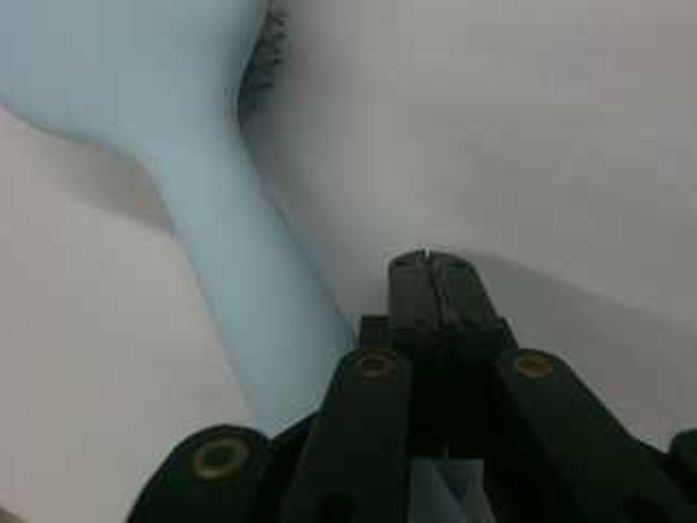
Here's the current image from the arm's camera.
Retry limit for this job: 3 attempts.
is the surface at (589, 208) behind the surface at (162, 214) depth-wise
No.
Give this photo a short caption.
Robot gripper above a light blue hairbrush
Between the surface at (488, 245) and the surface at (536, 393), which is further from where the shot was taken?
The surface at (488, 245).
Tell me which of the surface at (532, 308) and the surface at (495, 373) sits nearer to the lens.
The surface at (495, 373).
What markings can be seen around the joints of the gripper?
There are brass-coloured rings on the black joints.
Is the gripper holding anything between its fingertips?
No, the fingertips are closed and empty
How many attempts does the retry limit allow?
3 attempts
